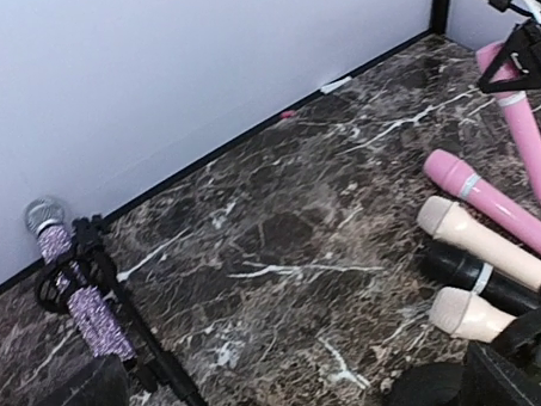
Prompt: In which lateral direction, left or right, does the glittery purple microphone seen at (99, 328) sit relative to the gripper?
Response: left

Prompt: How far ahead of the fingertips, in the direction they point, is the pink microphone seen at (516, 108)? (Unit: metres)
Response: 0.344 m

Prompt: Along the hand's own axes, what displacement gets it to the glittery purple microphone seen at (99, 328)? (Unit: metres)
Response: 0.179 m to the left, then 0.194 m down, then 0.183 m forward

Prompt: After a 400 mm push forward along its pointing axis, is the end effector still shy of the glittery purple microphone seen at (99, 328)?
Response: no

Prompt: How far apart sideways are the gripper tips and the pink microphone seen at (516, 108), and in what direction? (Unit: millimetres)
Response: 260 mm to the right

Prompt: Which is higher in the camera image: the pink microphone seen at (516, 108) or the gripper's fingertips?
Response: the pink microphone seen at (516, 108)

